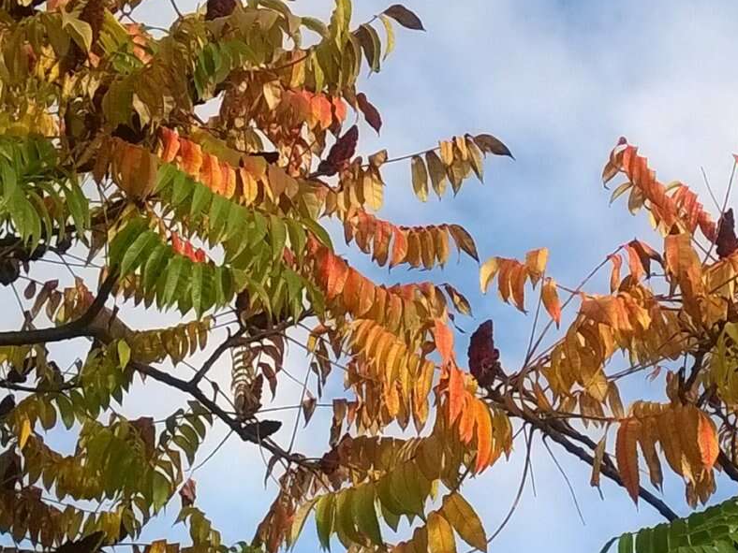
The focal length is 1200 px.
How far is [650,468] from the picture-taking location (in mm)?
4009

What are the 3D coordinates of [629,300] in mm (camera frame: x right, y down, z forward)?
(961, 90, 4381)

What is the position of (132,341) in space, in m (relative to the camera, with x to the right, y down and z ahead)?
(-1.10, 0.31, 5.67)

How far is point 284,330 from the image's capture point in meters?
5.56

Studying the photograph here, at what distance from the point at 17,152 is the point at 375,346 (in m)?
1.34

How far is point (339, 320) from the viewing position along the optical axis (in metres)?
4.75

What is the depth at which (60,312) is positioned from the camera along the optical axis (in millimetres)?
6285

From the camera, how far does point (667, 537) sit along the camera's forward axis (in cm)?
345

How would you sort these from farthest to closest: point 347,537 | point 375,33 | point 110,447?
point 110,447
point 375,33
point 347,537

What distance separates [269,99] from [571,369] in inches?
67.7

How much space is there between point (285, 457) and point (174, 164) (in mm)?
2043

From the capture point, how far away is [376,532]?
3.67m

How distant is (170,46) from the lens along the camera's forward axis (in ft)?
14.1

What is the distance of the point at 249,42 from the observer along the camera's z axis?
14.3ft

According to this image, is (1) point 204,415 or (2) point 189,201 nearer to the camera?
(2) point 189,201

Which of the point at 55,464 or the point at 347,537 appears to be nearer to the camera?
the point at 347,537

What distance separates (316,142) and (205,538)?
2.29 meters

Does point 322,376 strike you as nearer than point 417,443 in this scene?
No

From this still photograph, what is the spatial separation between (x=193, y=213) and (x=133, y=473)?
81.0 inches

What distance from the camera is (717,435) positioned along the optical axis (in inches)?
169

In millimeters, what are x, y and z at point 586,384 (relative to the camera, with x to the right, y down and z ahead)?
(816, 404, 4448)

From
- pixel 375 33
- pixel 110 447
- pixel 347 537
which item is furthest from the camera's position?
pixel 110 447

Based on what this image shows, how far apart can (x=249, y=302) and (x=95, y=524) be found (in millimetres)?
2063
